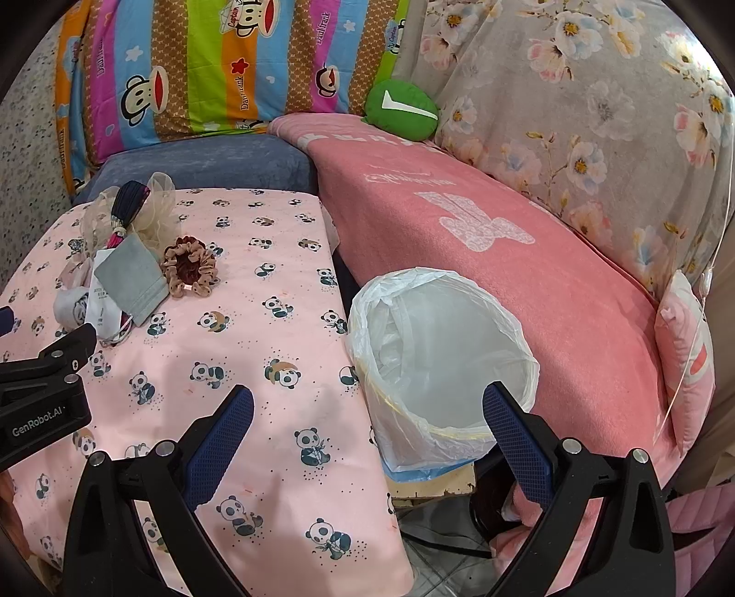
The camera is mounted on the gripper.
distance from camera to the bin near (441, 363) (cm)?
approximately 48.4 cm

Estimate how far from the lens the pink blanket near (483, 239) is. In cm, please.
approximately 49.6 cm

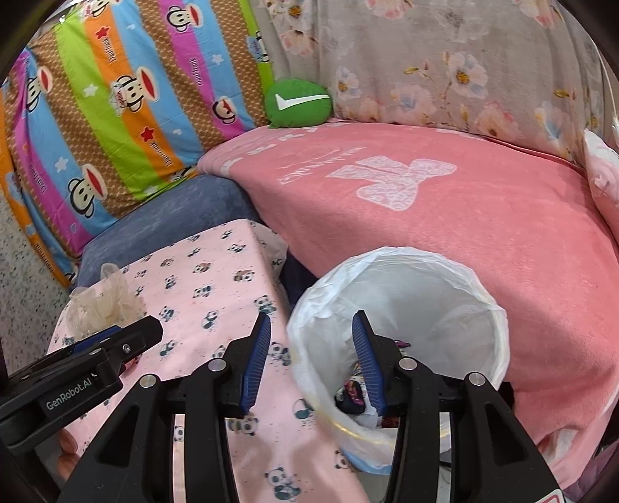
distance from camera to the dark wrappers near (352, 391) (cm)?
approximately 35.8 cm

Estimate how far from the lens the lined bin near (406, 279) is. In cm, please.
approximately 32.3 cm

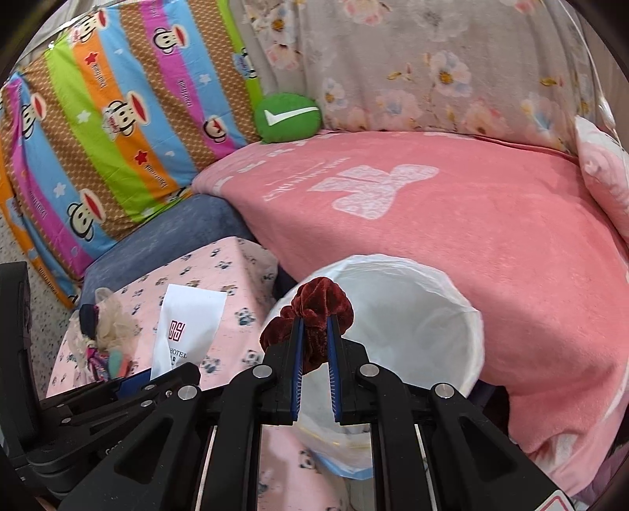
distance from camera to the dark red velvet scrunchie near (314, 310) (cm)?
approximately 12.1 cm

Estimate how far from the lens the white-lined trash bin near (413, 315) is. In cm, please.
approximately 33.7 cm

